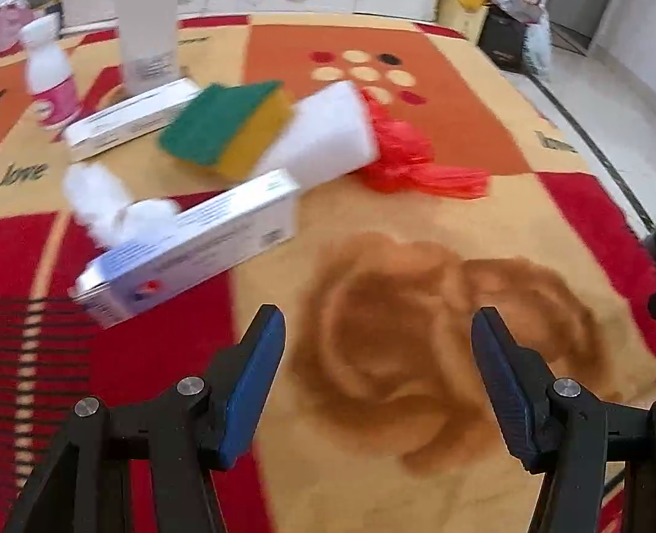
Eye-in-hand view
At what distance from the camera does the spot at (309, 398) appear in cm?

17.5

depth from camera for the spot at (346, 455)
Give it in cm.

15.9

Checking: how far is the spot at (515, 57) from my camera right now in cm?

158.4

